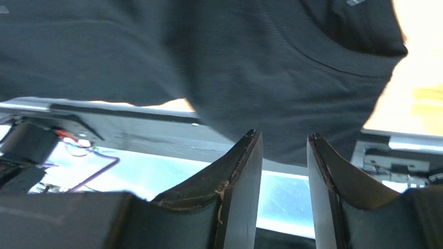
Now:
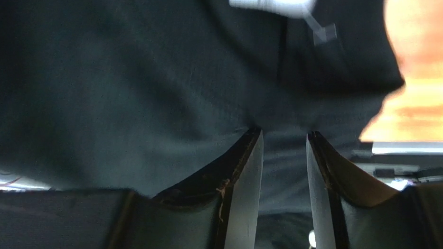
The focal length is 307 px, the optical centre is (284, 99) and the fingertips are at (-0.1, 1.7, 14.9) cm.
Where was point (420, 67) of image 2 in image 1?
[424, 43]
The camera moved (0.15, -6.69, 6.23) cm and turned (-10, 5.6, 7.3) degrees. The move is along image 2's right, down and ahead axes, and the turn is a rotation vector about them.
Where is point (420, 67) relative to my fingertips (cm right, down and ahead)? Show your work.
Match in image 1: (424, 43)
Lens distortion: small
Without the rotation = (424, 43) rotated by (10, -5.6, -7.3) degrees = (384, -27)
Shift in y = -27 - 67 = -94 px
Pixels from centre = -27 - 99 = -126 px
Depth = (focal length * move down - pixels from centre * move ahead) / shift = (307 * (-6.69) - (-126) * 6.23) / (-94) = (-2053.83 - (-784.98)) / (-94) = -1268.85 / (-94) = 13.5 cm
Right of the camera = (x - centre x) * depth / focal length = (420 - 284) * 13.5 / 307 = 6.0 cm
Down from the camera = (y - centre y) * depth / focal length = (67 - 99) * 13.5 / 307 = -1.4 cm
From the fingertips = (right, down, depth) - fingertips = (6.0, -1.4, 13.5) - (-0.1, 1.7, 14.9) = (6.1, -3.1, -1.4) cm
Would the fingertips close on that exact spot? no
